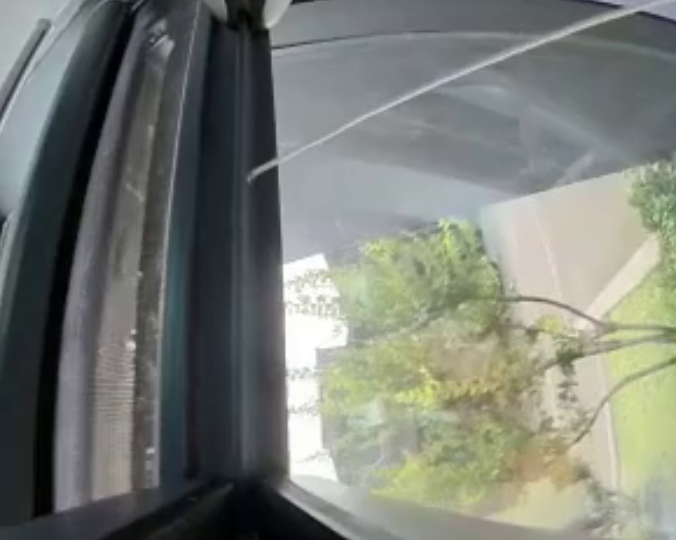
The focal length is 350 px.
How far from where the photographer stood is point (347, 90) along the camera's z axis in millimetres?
391

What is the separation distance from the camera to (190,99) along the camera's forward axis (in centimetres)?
14.4

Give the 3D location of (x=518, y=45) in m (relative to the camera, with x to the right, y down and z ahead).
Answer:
(0.230, -0.274, 0.396)

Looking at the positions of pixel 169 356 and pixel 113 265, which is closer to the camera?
pixel 169 356

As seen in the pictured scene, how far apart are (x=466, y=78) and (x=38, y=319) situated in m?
0.48

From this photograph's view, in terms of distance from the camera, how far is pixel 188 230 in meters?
0.12

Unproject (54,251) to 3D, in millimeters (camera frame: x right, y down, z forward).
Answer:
(-177, -16, 179)

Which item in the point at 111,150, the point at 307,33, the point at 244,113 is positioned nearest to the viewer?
the point at 244,113

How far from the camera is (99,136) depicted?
22.1cm

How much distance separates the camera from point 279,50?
38.2 cm

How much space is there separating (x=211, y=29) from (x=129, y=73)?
12.6 centimetres

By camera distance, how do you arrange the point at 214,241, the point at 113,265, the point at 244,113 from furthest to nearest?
1. the point at 113,265
2. the point at 244,113
3. the point at 214,241

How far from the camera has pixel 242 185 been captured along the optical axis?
0.441 ft

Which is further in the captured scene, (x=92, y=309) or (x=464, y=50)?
(x=464, y=50)

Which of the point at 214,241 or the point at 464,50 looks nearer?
the point at 214,241

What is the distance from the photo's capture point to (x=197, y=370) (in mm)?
109

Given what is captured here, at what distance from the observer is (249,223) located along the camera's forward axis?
131 millimetres

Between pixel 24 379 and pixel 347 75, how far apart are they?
423mm

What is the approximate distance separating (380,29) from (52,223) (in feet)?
1.29

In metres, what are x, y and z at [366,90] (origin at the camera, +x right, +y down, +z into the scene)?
(0.037, -0.205, 0.392)

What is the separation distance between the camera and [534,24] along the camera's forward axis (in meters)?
0.38

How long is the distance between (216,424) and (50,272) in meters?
0.16

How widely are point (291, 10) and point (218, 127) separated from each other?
29.9 centimetres
